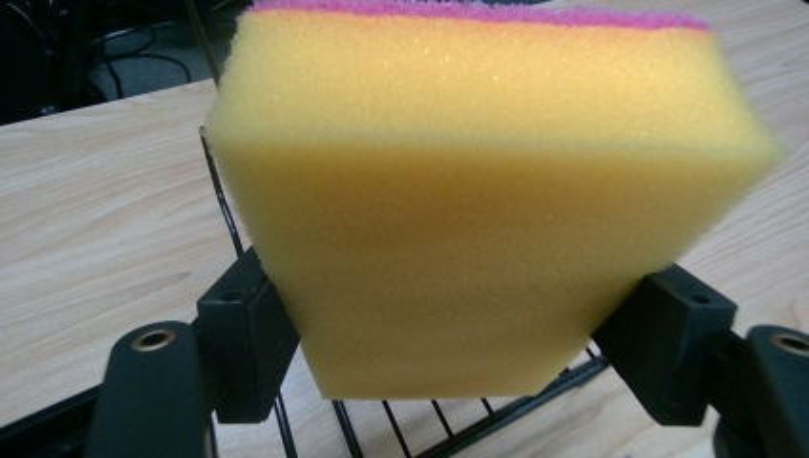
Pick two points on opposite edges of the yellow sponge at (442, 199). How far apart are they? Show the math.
Actual span ~ 5.9 cm
Edges: (233, 199), (737, 199)
Span in pixels = 737 - 233 = 504 px
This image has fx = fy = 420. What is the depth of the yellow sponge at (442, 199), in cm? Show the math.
Depth = focal length * actual span / span in pixels = 420 * 5.9 / 504 = 4.9 cm
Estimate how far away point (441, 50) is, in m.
0.047
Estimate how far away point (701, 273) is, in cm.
23.8
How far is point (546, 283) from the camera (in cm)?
6.7
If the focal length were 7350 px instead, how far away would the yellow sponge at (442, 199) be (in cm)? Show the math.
Depth = focal length * actual span / span in pixels = 7350 * 5.9 / 504 = 86.0 cm
